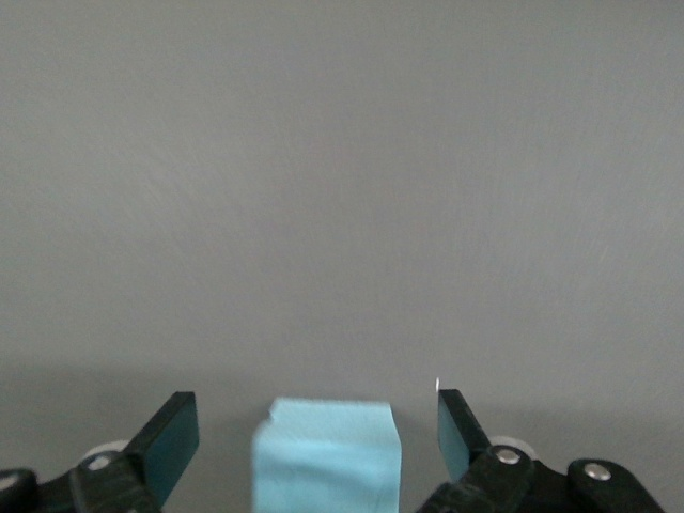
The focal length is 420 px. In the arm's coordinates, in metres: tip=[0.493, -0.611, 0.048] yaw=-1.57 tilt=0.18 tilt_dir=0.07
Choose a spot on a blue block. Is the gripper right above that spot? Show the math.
Blue block: at (326, 454)
Going straight down, the gripper lands at: (327, 390)
Gap right in the picture ≈ 0.001 m
Gap up in the picture ≈ -0.023 m
Picture right, in the arm's axes = (cos(yaw), sin(yaw)) = (cos(-1.57), sin(-1.57)) = (0.001, -1.000)
Picture up, in the arm's axes = (-sin(yaw), cos(yaw)) = (1.000, 0.001)
Move = gap right · picture right + gap up · picture up = 0.001 · (0.001, -1.000) + (-0.023) · (1.000, 0.001) = (-0.023, -0.001) m
Goal = tip + move = (0.493, -0.611) + (-0.023, -0.001) = (0.470, -0.612) m
Distance to move = √((-0.023)² + (-0.001)²) = 0.023 m
Lined up (within 0.02 m)? 0.023 ≥ 0.02, so no
